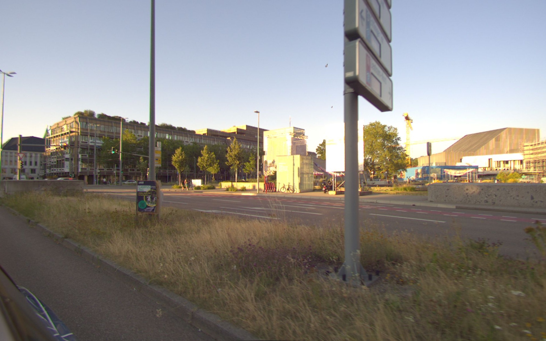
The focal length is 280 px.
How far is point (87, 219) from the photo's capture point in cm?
850

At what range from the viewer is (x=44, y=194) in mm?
13862

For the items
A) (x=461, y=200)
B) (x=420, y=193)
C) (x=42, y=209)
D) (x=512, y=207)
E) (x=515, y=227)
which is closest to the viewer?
(x=515, y=227)

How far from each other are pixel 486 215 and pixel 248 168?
2459 inches

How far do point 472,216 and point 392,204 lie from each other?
736 centimetres

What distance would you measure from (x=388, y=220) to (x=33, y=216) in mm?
12095

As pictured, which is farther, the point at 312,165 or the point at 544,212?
the point at 312,165

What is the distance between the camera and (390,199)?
77.5 ft

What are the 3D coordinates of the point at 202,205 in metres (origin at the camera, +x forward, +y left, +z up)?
(16.00, 3.71, -1.95)

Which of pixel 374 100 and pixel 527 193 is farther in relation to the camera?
pixel 527 193

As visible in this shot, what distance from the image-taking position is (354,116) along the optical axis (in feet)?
12.4

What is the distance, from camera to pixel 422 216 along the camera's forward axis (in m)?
11.9

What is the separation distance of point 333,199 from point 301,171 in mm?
9008

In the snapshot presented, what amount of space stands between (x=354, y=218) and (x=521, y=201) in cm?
1408

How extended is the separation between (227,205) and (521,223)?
43.4 ft

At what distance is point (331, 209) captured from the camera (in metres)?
15.1

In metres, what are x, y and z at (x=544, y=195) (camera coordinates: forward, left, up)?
(16.80, -16.35, -1.48)

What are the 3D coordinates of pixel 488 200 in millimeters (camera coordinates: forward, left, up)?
(18540, -14352, -1980)

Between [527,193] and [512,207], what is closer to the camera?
[512,207]

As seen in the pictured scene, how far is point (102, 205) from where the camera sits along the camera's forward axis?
11243 mm

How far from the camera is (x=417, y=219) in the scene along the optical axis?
10804mm

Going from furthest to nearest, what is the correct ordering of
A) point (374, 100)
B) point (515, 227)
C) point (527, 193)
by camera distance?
point (527, 193), point (515, 227), point (374, 100)

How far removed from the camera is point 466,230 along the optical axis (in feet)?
27.0
